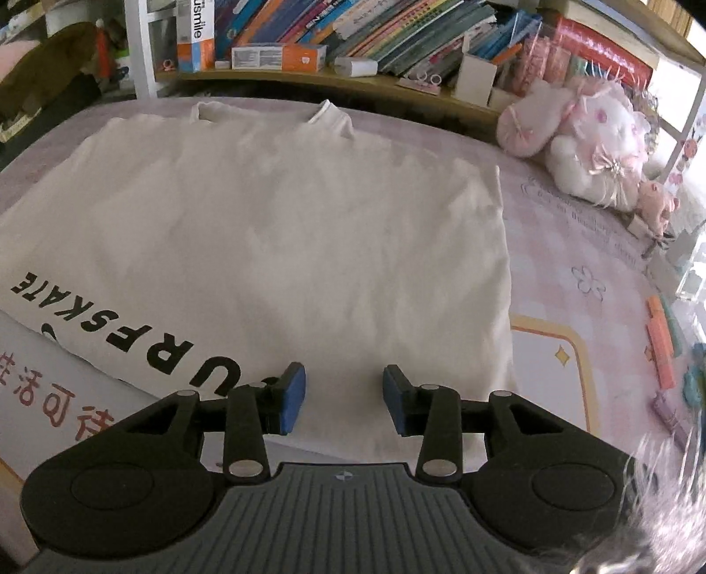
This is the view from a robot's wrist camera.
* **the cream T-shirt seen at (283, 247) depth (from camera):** 21.1 centimeters
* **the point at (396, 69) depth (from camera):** 42.0 centimeters
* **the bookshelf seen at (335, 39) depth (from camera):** 41.3 centimeters
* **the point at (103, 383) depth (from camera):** 14.7 centimeters
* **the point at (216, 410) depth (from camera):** 8.4 centimeters
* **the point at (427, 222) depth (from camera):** 23.6 centimeters
